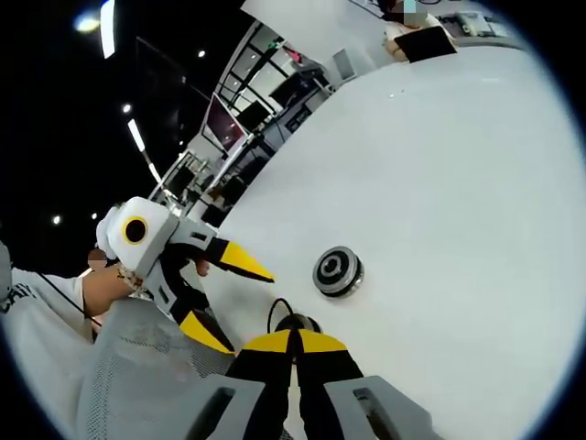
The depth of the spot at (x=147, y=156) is 125 in.
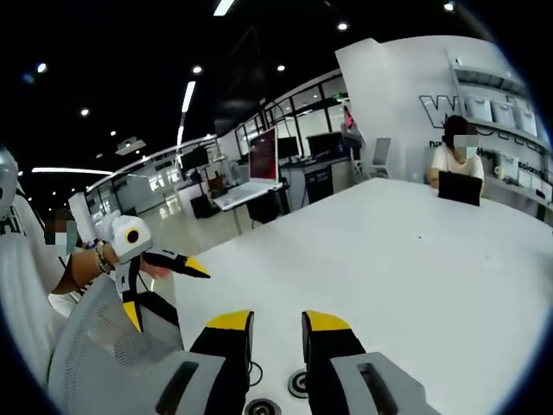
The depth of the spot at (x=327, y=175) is 88 in.
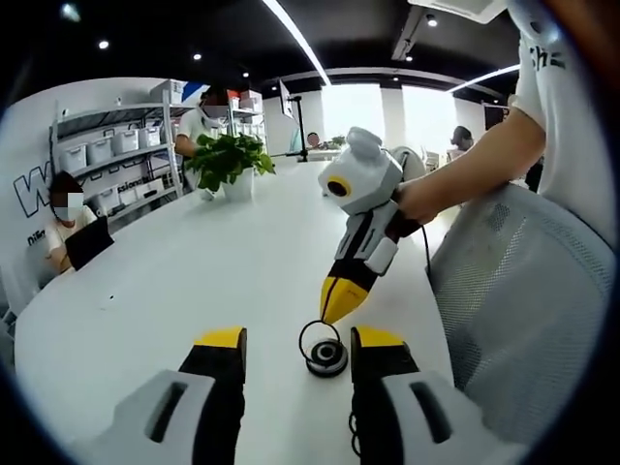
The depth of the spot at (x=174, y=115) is 87 in.
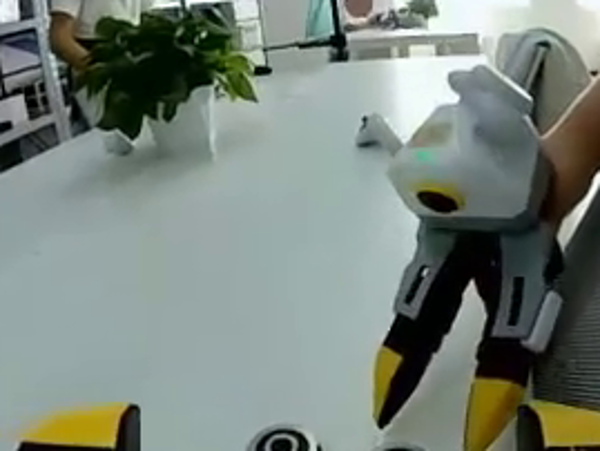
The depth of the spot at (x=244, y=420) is 12 in.
